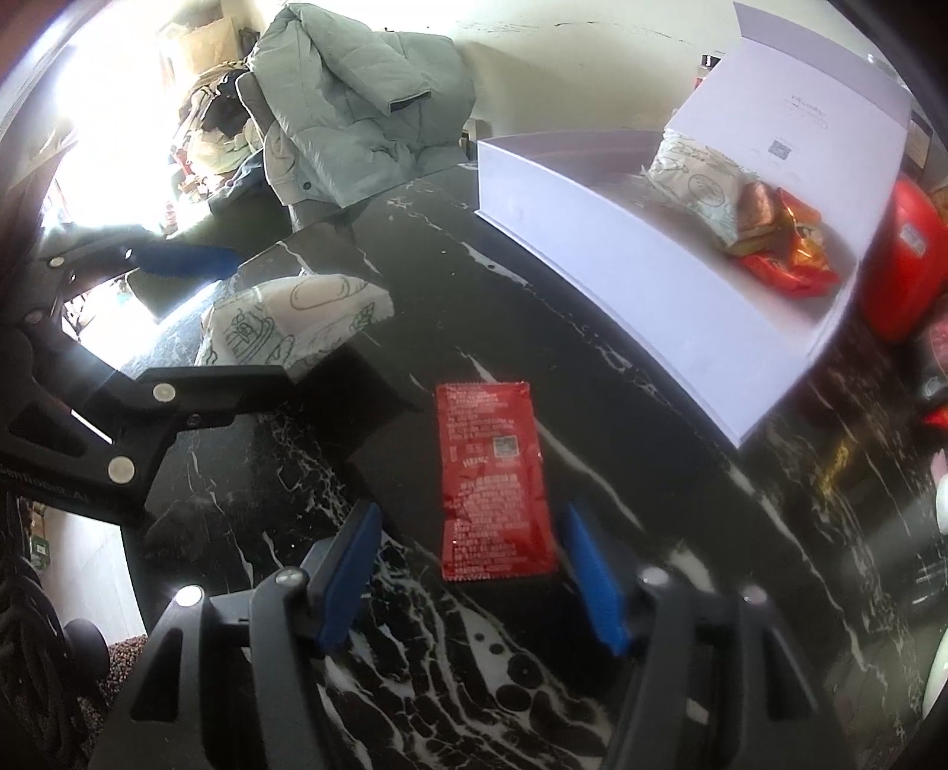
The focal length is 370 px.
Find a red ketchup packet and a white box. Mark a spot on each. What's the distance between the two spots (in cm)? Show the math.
Red ketchup packet: pixel (498, 533), depth: about 11.9 cm
White box: pixel (735, 343), depth: about 11.3 cm
Offset across the image: about 11.6 cm
Depth offset = 11.9 - 11.3 = 0.6 cm
Total distance = sqrt(offset across the image^2 + depth offset^2) = sqrt(11.6^2 + 0.6^2) = 11.6 cm
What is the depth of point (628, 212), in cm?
13.0
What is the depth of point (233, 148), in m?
1.198
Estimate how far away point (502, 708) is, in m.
0.091
